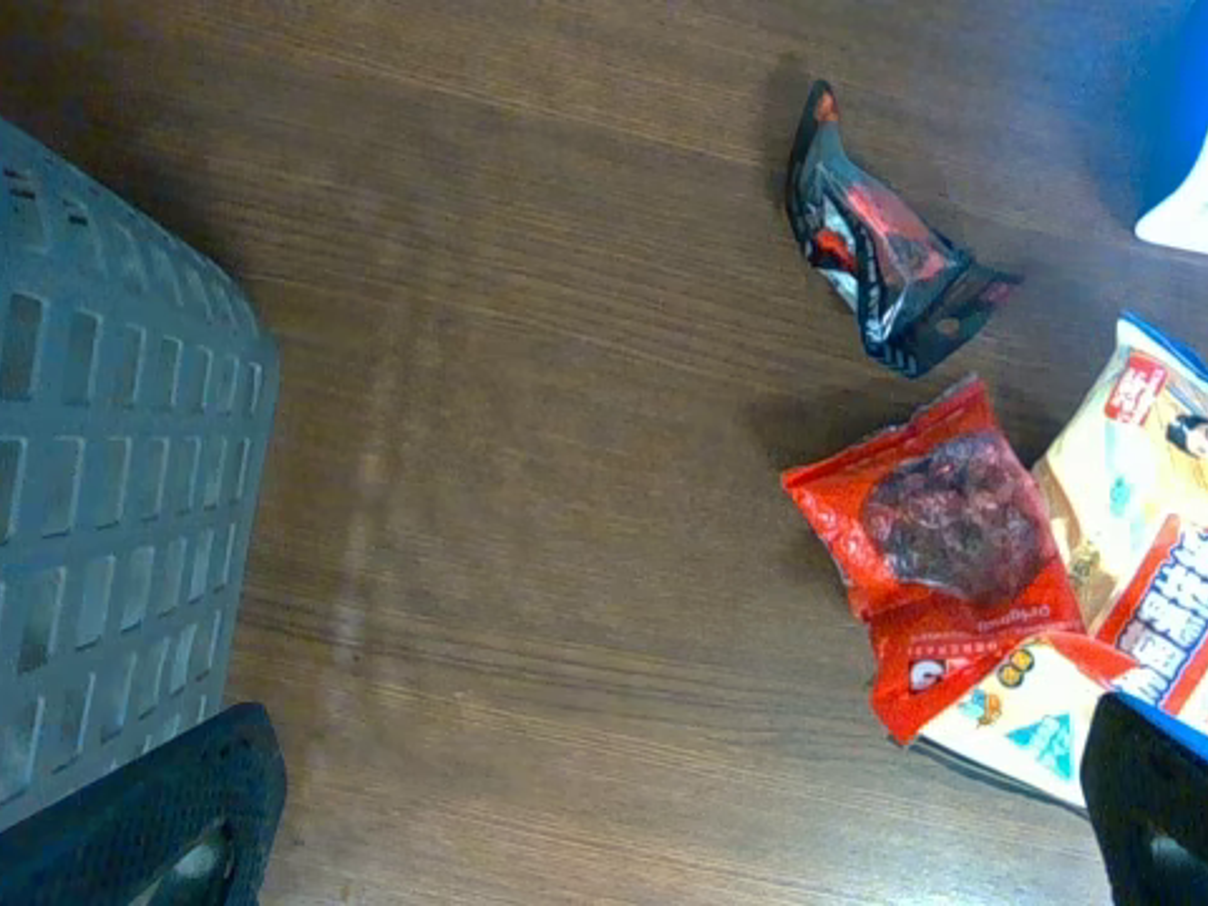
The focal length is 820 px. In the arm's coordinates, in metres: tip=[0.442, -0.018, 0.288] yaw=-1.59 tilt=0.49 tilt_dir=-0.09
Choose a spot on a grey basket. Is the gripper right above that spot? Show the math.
Grey basket: at (79, 361)
Spot straight below the gripper: (664, 542)
Offset right in the picture ≈ -0.161 m
Offset up in the picture ≈ 0.062 m
Picture right, in the arm's axes = (cos(yaw), sin(yaw)) = (cos(-1.59), sin(-1.59)) = (-0.019, -1.000)
Picture up, in the arm's axes = (-sin(yaw), cos(yaw)) = (1.000, -0.019)
Move = offset right * picture right + offset up * picture up = -0.161 * (-0.019, -1.000) + 0.062 * (1.000, -0.019) = (0.065, 0.160) m
Target = tip + move = (0.442, -0.018) + (0.065, 0.160) = (0.507, 0.142) m
Length of the move = sqrt(0.065^2 + 0.160^2) = 0.173 m
Lined up (within 0.02 m)? 0.173 >= 0.02, so no
